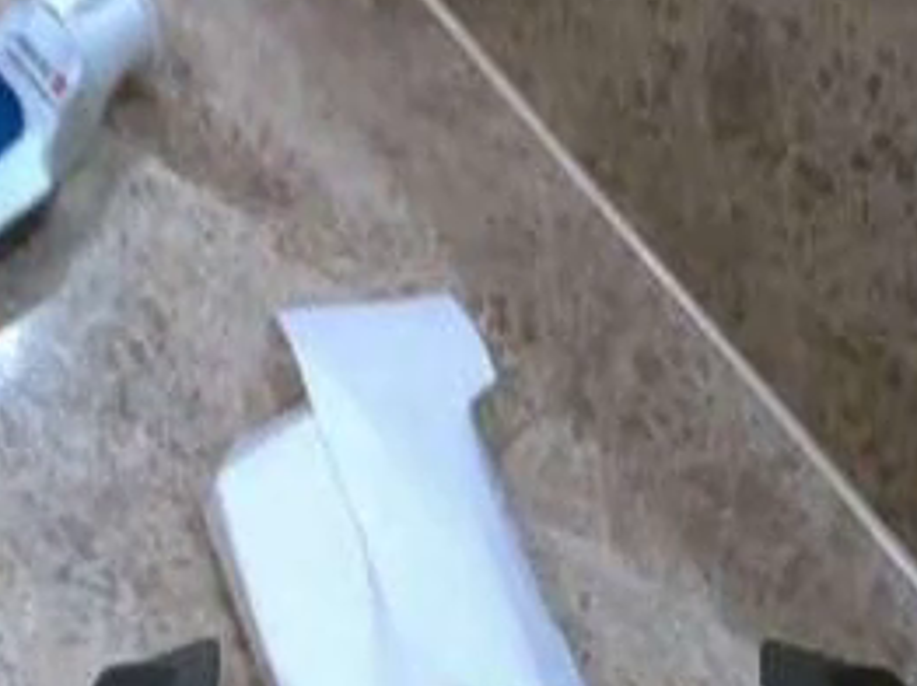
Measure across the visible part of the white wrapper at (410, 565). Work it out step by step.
Physical span ≈ 6.1 cm
Edges: (244, 619), (517, 531)
Span in pixels = sqrt((517 - 244)^2 + (619 - 531)^2) = 287 px
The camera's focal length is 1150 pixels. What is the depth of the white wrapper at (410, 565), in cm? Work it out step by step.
Depth = focal length * physical span / span in pixels = 1150 * 6.1 / 287 = 24.4 cm
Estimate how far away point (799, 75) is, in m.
0.266
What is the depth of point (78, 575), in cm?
25.0
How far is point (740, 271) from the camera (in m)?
0.302
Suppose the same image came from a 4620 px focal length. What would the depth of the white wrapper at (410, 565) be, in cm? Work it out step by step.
Depth = focal length * physical span / span in pixels = 4620 * 6.1 / 287 = 98.2 cm
